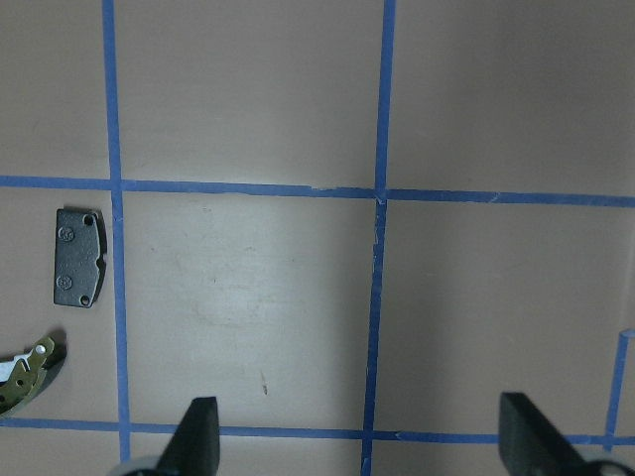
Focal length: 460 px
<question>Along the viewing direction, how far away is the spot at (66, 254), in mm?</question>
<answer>Roughly 416mm.</answer>
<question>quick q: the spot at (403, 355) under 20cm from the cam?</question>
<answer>no</answer>
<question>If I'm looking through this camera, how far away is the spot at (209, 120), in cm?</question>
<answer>Depth: 40.7cm.</answer>
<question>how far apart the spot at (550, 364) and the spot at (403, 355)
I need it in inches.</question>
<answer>Approximately 5.6in.</answer>
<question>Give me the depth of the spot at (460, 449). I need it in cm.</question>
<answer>45.8cm or so.</answer>
